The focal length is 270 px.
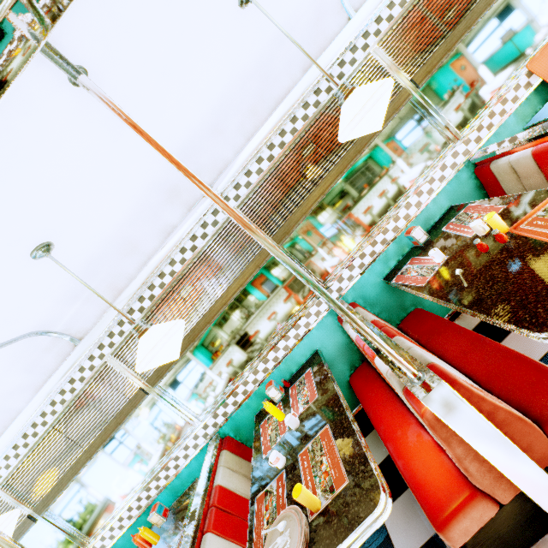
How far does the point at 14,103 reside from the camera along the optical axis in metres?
1.01

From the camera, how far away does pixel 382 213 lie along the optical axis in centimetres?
281

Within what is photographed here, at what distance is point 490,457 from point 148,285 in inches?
111

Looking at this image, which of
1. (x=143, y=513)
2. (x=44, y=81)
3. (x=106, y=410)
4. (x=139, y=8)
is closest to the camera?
(x=44, y=81)

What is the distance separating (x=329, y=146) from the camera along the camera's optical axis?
2707 mm

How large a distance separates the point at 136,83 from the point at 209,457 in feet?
10.1

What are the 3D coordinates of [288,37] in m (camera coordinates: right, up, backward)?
(0.09, 1.40, -1.62)

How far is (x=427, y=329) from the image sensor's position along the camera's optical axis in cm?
247

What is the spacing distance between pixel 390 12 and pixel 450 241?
2.20 metres

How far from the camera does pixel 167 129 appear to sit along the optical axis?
6.32 ft

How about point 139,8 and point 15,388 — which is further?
point 15,388

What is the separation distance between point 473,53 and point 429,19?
0.54m

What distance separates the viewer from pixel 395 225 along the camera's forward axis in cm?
279

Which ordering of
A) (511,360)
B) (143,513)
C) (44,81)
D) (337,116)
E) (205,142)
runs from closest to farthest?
(44,81)
(511,360)
(205,142)
(337,116)
(143,513)

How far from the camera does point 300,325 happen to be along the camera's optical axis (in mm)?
2893

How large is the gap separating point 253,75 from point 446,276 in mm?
2245

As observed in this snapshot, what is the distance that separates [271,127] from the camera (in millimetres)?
2516

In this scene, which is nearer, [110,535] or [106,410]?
[106,410]

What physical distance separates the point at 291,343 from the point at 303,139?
206cm

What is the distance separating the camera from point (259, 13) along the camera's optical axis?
6.02 feet

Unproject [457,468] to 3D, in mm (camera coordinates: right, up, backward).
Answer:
(1029, -1091, -1535)

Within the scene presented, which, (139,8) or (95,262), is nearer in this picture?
(139,8)

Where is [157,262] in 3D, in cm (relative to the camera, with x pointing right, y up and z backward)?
(-113, 11, -264)
